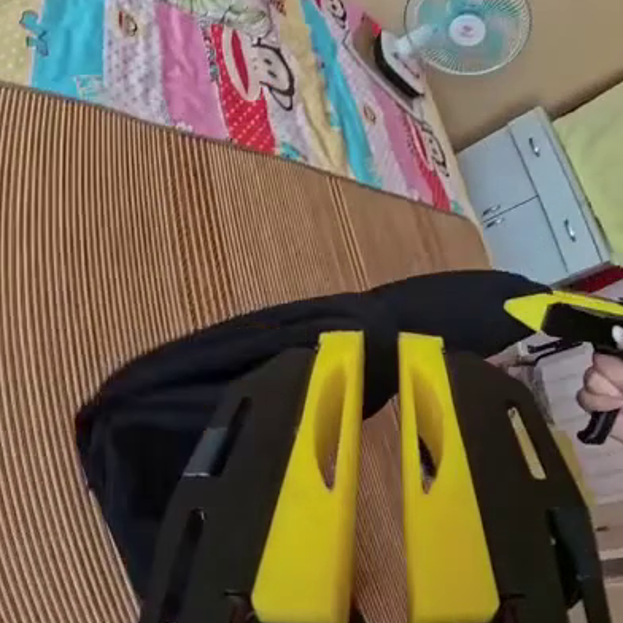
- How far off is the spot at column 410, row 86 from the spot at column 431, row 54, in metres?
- Straight line: 0.137 m.
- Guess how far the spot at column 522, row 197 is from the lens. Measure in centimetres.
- Maybe 246.9 cm.
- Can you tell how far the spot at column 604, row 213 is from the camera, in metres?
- It's 2.315 m away.
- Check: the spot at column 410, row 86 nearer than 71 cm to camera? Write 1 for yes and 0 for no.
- 0
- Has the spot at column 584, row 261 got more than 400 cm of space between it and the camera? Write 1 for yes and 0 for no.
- 0
